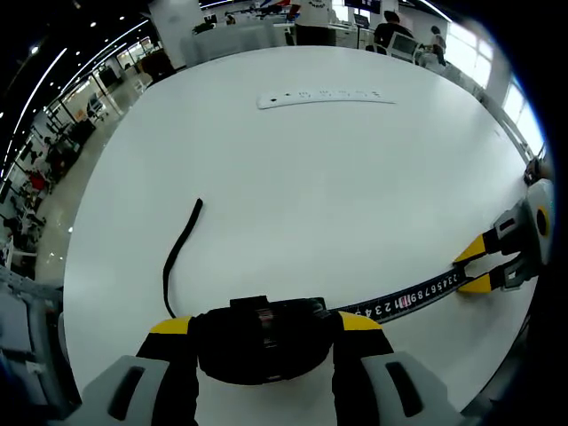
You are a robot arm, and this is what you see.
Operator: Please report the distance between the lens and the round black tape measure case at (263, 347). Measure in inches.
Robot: The camera is 3 inches from the round black tape measure case at (263, 347).
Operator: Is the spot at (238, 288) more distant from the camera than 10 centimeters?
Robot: yes
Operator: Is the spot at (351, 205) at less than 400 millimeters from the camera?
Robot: yes
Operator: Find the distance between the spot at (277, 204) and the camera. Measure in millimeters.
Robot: Depth: 200 millimeters.
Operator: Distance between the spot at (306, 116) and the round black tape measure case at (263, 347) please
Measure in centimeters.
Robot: My estimate is 30 centimeters.
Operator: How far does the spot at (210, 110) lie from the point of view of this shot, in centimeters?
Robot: 31 centimeters.
